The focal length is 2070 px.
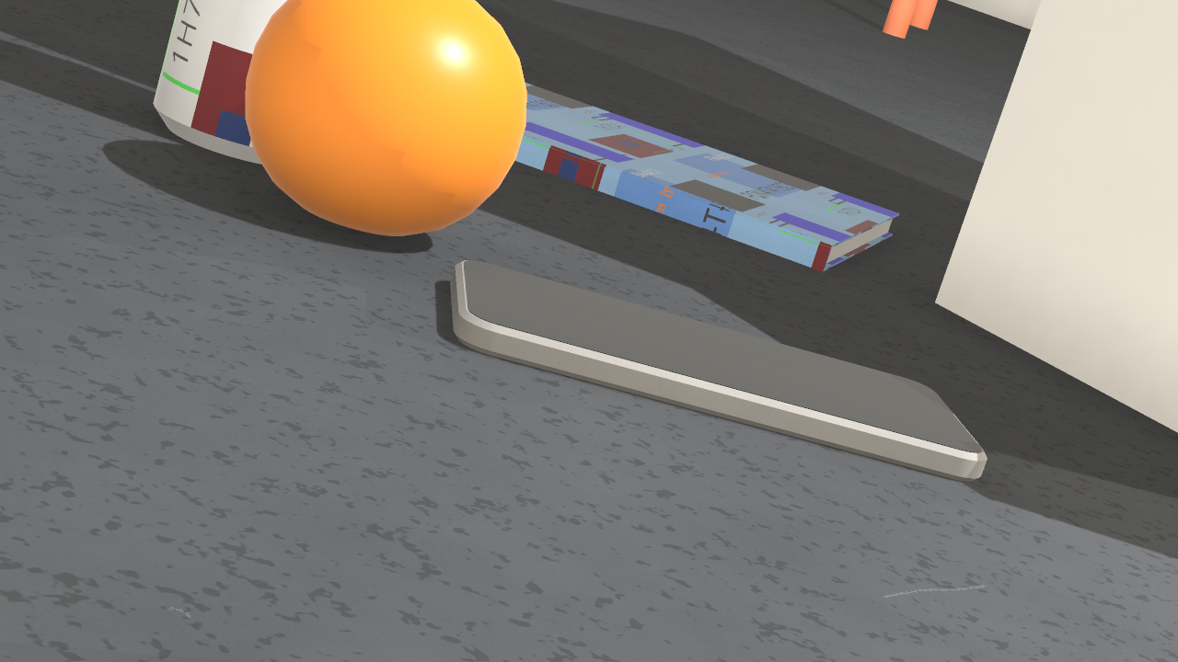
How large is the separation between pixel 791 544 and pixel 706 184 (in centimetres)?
39.8

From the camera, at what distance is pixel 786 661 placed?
380mm

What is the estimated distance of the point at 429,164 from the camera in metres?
0.580

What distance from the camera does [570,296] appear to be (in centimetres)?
57.6

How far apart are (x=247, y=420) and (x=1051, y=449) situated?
0.924 feet

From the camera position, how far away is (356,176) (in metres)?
0.579

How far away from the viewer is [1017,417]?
2.093 ft

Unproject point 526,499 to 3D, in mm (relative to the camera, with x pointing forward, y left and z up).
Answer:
(424, 13, -35)

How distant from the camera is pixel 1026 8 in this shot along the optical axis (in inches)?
160.84

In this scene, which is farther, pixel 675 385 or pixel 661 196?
pixel 661 196

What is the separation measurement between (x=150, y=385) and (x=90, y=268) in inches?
3.13

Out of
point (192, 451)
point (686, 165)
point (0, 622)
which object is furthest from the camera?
point (686, 165)

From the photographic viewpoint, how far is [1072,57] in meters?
0.747

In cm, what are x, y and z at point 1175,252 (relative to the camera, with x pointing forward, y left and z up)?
(69.9, -19.8, 2.7)

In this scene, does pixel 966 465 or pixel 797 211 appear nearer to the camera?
pixel 966 465

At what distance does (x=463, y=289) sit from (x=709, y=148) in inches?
15.90

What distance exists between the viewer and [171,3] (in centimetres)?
94.6
